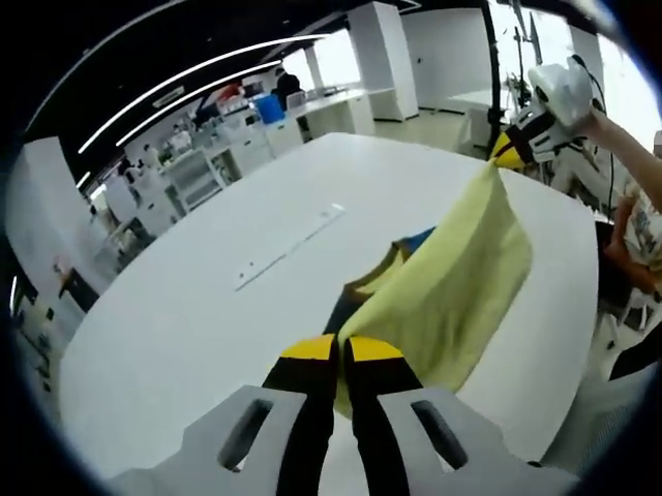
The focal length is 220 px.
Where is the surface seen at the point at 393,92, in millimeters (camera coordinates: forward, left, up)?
(3326, -988, 2823)

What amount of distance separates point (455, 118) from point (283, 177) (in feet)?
14.350

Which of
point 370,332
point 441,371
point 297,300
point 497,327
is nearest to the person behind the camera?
point 370,332

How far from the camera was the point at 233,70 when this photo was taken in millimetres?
4294

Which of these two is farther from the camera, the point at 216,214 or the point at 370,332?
the point at 216,214

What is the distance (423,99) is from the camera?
396.3 centimetres

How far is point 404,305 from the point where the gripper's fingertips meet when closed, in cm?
4.7

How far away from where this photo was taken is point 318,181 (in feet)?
2.111

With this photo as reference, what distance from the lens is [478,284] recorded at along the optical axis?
22.4 centimetres

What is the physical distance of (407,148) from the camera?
0.699 meters

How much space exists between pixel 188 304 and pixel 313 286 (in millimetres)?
298

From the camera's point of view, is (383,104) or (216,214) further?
(383,104)

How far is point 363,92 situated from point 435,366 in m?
3.501

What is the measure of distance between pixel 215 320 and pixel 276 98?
2.601 m

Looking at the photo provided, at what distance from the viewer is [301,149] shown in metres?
0.945

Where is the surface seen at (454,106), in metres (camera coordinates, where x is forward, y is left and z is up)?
(3.597, -2.454, 2.939)

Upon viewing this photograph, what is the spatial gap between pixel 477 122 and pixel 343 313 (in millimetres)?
2188

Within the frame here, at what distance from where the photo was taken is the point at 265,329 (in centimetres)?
31.6

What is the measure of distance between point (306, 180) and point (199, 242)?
38.8 cm

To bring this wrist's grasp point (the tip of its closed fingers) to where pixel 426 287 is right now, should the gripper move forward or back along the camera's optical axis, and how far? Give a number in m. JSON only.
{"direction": "forward", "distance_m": 0.024}

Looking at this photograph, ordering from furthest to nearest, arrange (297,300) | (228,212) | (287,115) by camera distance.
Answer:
(287,115) > (228,212) > (297,300)

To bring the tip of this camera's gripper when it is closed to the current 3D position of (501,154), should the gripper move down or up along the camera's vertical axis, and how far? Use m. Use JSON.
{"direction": "up", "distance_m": 0.172}

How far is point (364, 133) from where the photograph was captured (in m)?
2.881

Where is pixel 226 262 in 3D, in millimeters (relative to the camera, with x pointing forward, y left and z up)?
(459, 266, -46)

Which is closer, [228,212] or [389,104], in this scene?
[228,212]

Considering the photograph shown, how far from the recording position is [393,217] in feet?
1.454

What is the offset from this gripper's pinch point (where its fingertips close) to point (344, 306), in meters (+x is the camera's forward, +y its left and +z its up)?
(0.190, -0.009, -0.043)
